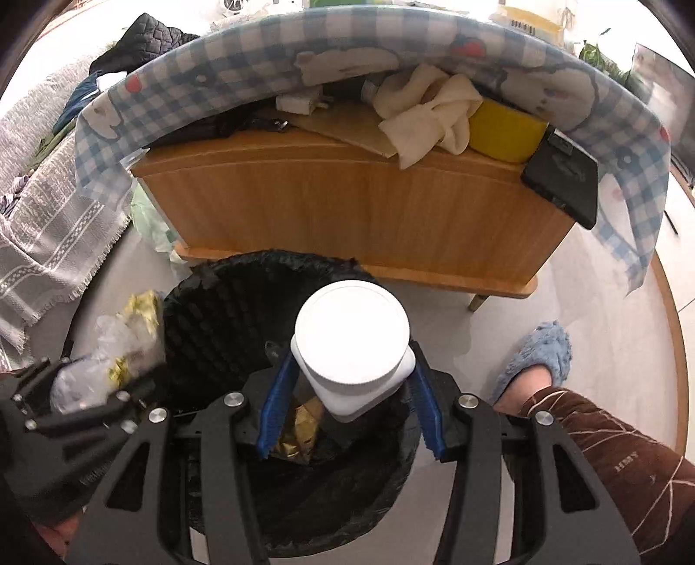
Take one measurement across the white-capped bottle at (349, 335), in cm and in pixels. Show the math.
Actual span ≈ 4.5 cm
Edges: (320, 289), (388, 396)
Span in the image = √((388 − 320)² + (396 − 289)²) = 127 px
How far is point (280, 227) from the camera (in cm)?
31.6
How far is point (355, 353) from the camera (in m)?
0.079
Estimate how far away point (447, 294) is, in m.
0.523
